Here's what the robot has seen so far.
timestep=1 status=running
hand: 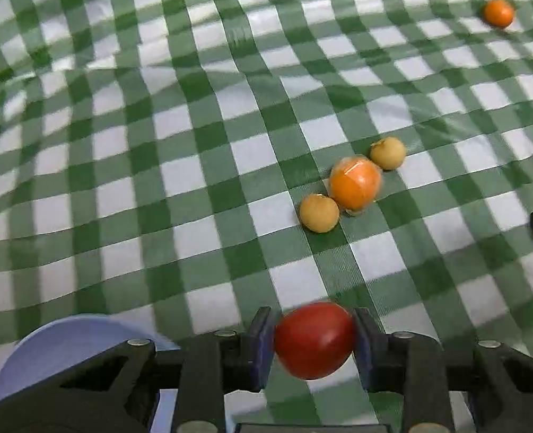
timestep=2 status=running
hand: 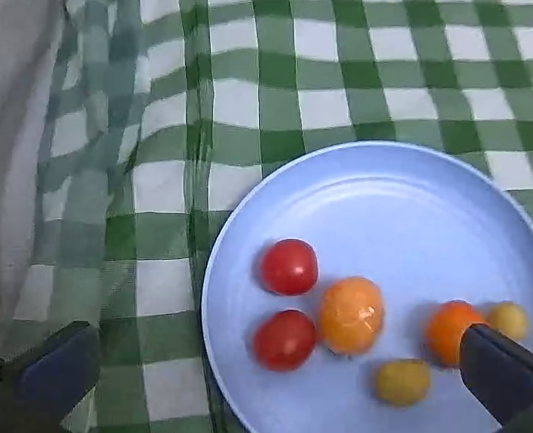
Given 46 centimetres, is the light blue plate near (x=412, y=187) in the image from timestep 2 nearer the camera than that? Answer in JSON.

{"answer": true}

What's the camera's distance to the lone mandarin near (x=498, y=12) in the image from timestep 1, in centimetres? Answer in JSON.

{"answer_cm": 36.5}

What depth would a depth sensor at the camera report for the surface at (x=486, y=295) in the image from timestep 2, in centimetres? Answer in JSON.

{"answer_cm": 29.7}

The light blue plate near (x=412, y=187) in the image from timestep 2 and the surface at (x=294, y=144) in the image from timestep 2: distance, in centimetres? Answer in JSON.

{"answer_cm": 8.0}

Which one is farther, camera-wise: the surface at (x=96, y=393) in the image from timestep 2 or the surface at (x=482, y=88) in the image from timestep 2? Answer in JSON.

{"answer": "surface at (x=482, y=88) in the image from timestep 2"}

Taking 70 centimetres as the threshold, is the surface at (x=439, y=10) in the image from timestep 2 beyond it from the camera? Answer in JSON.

{"answer": false}

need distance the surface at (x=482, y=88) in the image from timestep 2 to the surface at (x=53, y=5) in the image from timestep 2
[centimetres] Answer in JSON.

{"answer_cm": 32.5}

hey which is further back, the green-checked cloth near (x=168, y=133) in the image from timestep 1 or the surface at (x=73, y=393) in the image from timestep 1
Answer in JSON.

{"answer": "green-checked cloth near (x=168, y=133) in the image from timestep 1"}

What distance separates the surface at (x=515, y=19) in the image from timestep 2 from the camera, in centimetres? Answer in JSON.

{"answer_cm": 39.8}

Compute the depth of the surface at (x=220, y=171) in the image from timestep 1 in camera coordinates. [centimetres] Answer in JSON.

{"answer_cm": 31.5}

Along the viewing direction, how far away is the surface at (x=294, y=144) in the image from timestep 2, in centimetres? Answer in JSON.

{"answer_cm": 35.0}

